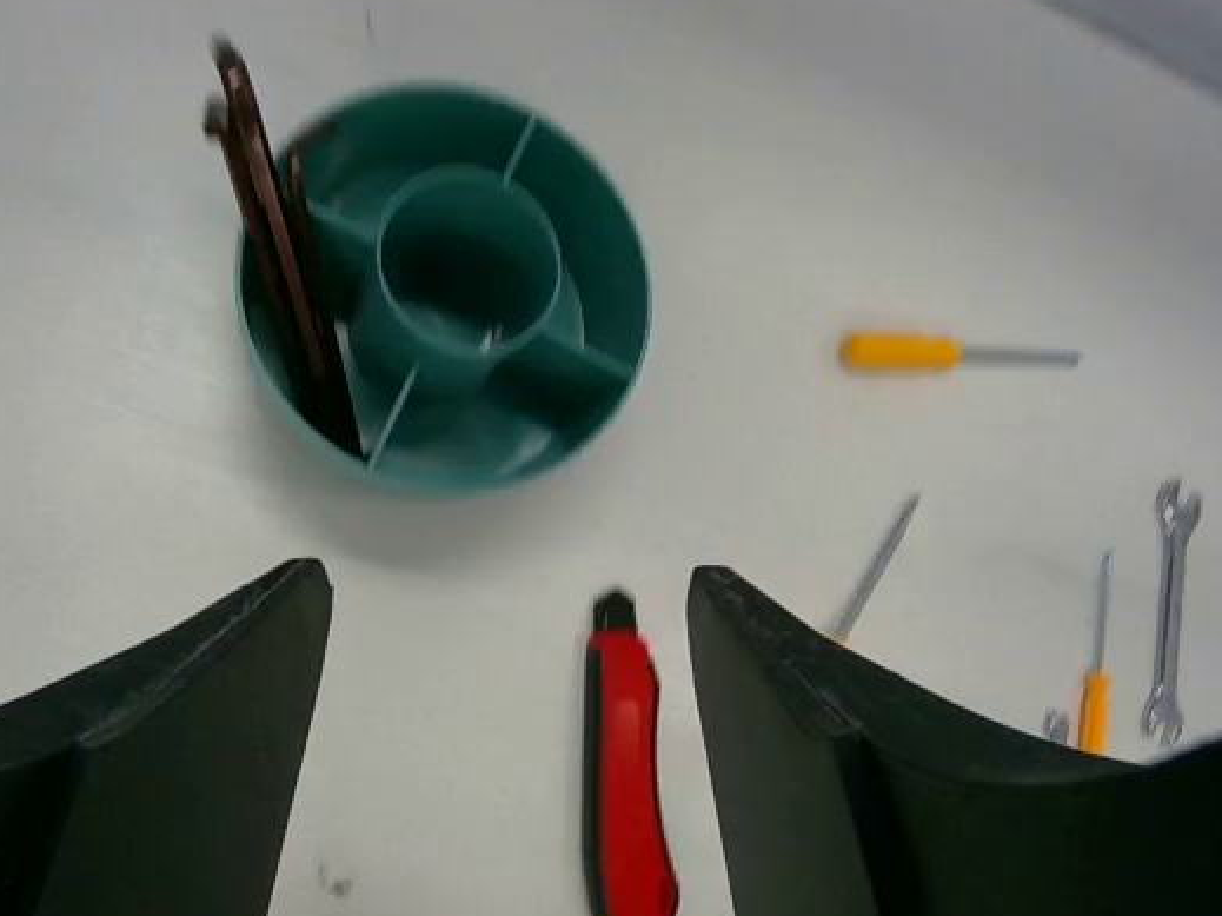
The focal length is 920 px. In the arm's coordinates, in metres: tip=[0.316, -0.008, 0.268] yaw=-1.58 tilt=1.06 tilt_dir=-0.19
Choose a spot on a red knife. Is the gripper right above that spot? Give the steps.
Red knife: at (625, 804)
Spot straight below the gripper: (340, 601)
Gap right in the picture ~ 0.121 m
Gap up in the picture ~ -0.085 m
Picture right, in the arm's axes = (cos(yaw), sin(yaw)) = (cos(-1.58), sin(-1.58)) = (-0.009, -1.000)
Picture up, in the arm's axes = (-sin(yaw), cos(yaw)) = (1.000, -0.009)
Move = gap right * picture right + gap up * picture up = 0.121 * (-0.009, -1.000) + (-0.085) * (1.000, -0.009) = (-0.086, -0.120) m
Target = tip + move = (0.316, -0.008) + (-0.086, -0.120) = (0.230, -0.128) m
Distance to move = sqrt((-0.086)**2 + (-0.120)**2) = 0.148 m
Lined up (within 0.02 m)? 0.148 >= 0.02, so no
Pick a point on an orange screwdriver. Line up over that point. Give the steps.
Orange screwdriver: at (952, 352)
Spot straight below the gripper: (340, 601)
Gap right in the picture ~ 0.306 m
Gap up in the picture ~ 0.132 m
Picture right, in the arm's axes = (cos(yaw), sin(yaw)) = (cos(-1.58), sin(-1.58)) = (-0.009, -1.000)
Picture up, in the arm's axes = (-sin(yaw), cos(yaw)) = (1.000, -0.009)
Move = gap right * picture right + gap up * picture up = 0.306 * (-0.009, -1.000) + 0.132 * (1.000, -0.009) = (0.129, -0.307) m
Target = tip + move = (0.316, -0.008) + (0.129, -0.307) = (0.445, -0.315) m
Distance to move = sqrt(0.129**2 + (-0.307)**2) = 0.333 m
Lined up to begin with (within 0.02 m)? 0.333 >= 0.02, so no
